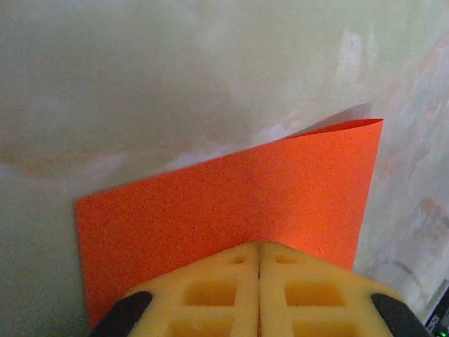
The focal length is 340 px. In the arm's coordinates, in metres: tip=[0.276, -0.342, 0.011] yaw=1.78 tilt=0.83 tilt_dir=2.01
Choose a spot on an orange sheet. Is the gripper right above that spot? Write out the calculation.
Orange sheet: pixel (294, 192)
Where the gripper would land: (259, 237)
Gap right in the picture ≈ 0.011 m
Gap up in the picture ≈ 0.011 m
Picture right, in the arm's axes = (cos(yaw), sin(yaw)) = (cos(1.78), sin(1.78)) = (-0.208, 0.978)
Picture up, in the arm's axes = (-sin(yaw), cos(yaw)) = (-0.978, -0.208)
Move = gap right × picture right + gap up × picture up = 0.011 × (-0.208, 0.978) + 0.011 × (-0.978, -0.208) = (-0.013, 0.008) m
Goal = tip + move = (0.276, -0.342) + (-0.013, 0.008) = (0.263, -0.334) m
Length of the move = √((-0.013)² + 0.008²) = 0.015 m
Lined up (within 0.02 m)? 0.015 < 0.02, so yes
